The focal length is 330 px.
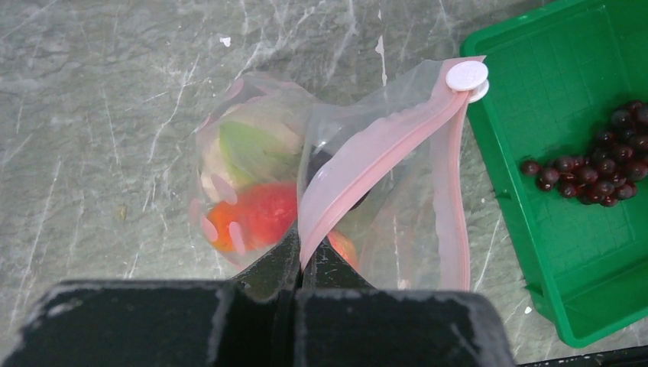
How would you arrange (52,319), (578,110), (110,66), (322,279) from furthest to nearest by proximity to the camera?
(578,110) → (110,66) → (322,279) → (52,319)

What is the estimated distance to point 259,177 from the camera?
0.840ft

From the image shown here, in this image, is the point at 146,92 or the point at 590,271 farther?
the point at 590,271

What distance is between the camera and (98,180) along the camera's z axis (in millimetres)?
364

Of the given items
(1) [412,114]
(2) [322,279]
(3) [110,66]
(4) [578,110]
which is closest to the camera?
(2) [322,279]

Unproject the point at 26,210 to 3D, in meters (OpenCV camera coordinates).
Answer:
(-0.326, 0.027, 0.358)

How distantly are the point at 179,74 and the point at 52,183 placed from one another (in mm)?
184

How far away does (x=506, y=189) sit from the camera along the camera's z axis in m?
0.374

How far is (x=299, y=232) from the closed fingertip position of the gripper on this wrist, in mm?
30

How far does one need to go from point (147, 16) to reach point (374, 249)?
37.0cm

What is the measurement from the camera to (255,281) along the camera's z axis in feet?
0.259

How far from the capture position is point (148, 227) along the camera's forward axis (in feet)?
1.223

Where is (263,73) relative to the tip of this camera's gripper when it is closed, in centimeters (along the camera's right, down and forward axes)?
(-6.2, -14.6, 22.6)

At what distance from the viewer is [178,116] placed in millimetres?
369

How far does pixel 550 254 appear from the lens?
42.8cm

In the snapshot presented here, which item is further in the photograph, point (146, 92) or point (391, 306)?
point (146, 92)

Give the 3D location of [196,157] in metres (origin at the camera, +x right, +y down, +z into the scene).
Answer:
(-0.143, -0.032, 0.373)

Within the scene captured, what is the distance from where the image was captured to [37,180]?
0.357 metres

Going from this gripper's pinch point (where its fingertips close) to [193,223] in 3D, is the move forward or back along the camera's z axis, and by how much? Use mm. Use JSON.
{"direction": "forward", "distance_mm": 228}

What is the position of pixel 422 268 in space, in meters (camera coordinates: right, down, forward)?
(0.124, 0.104, 0.411)

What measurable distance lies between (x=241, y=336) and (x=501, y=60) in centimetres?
46.3

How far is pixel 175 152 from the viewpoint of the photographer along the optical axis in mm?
371

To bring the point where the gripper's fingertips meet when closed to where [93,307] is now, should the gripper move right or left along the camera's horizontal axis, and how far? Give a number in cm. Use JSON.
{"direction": "left", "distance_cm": 1.7}

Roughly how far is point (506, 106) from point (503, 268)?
20.6 centimetres

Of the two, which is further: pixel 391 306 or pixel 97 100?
pixel 97 100

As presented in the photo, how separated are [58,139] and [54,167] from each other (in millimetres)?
31

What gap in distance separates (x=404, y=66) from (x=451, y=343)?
0.404 meters
